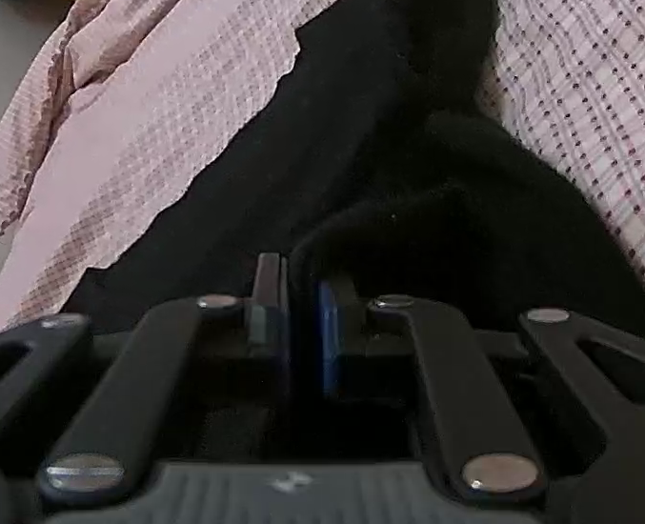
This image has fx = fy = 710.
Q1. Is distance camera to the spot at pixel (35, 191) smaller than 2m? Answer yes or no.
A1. Yes.

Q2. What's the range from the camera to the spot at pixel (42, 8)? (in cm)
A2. 320.8cm.

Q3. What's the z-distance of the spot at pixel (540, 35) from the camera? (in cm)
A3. 23.7cm.

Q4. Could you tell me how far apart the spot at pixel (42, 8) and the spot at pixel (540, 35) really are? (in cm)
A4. 352.3cm.

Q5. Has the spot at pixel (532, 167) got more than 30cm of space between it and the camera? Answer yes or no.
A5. No.

